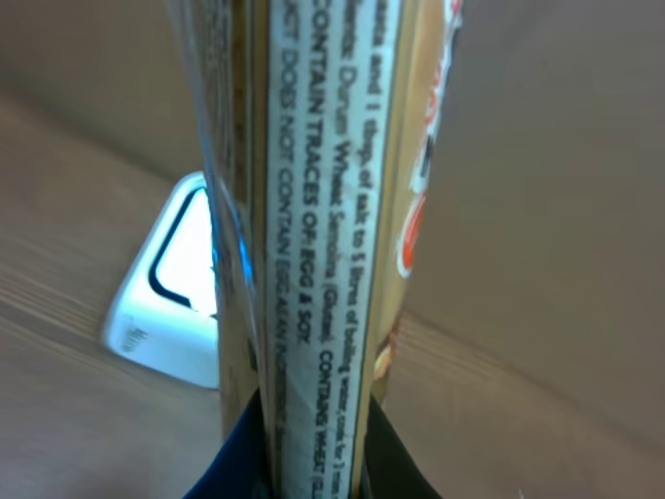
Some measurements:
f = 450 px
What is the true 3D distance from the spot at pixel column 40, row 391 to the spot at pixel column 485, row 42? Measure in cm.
34.4

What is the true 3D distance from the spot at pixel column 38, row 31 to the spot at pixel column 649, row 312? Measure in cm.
55.4

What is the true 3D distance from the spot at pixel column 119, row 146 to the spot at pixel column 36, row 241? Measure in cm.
12.1

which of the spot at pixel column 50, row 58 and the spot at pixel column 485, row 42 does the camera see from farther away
spot at pixel column 50, row 58

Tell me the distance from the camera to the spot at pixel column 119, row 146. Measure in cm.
39.7

